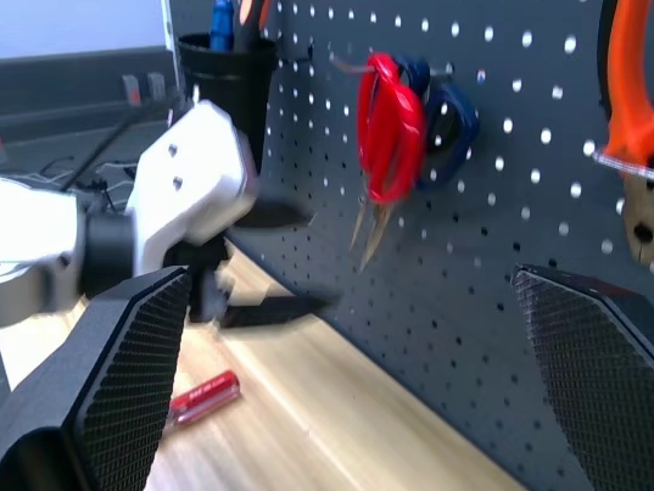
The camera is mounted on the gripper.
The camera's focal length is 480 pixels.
- depth check: the point at (476, 195) vs the point at (262, 71), which is farther
- The point at (262, 71)
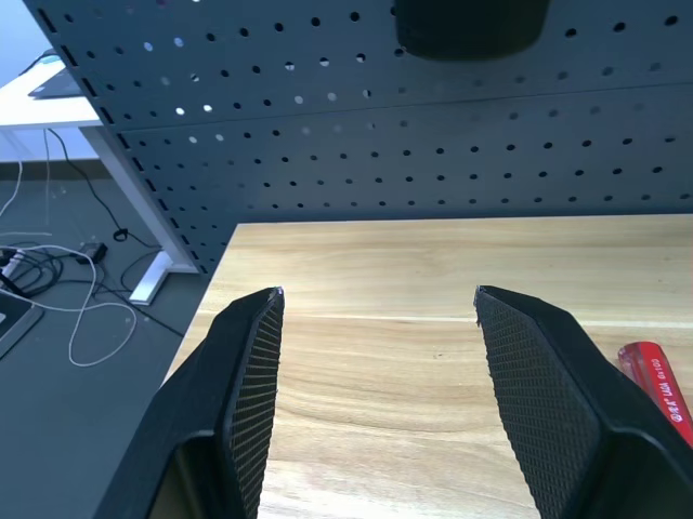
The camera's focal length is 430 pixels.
- depth check: the point at (561, 418) vs the point at (329, 137), which is farther
- The point at (329, 137)
